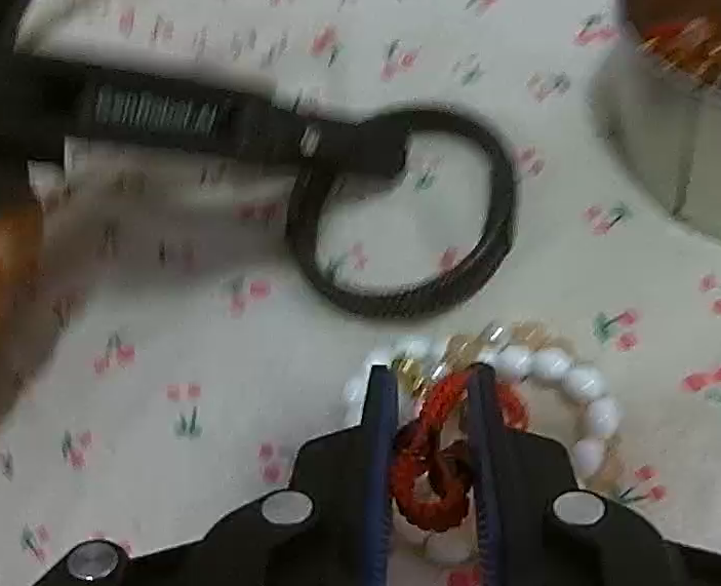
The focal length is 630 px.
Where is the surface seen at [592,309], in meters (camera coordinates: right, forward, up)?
(0.060, 0.158, -0.005)

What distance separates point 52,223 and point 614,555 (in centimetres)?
22.9

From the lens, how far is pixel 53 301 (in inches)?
8.06

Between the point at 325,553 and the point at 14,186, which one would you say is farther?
the point at 14,186

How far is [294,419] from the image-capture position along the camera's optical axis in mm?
161

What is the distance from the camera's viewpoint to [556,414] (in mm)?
144

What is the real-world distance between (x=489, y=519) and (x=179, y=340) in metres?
0.12

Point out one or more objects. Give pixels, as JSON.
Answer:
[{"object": "red cord bracelet", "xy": [430, 470]}, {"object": "white bead bracelet", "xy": [585, 387]}, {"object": "black braided bracelet", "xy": [501, 207]}]

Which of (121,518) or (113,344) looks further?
(113,344)

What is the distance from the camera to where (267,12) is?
0.917 feet

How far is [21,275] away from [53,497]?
65 mm

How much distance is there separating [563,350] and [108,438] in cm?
12.8

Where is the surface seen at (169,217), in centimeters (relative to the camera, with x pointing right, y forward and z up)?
(-6.7, 21.4, 2.6)

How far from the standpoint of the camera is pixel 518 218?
17.5 cm

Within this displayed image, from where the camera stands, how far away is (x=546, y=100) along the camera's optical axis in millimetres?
195

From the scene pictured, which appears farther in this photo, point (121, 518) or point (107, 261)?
point (107, 261)

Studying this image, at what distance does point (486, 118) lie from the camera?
0.20m

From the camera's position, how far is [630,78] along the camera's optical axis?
14.9 cm
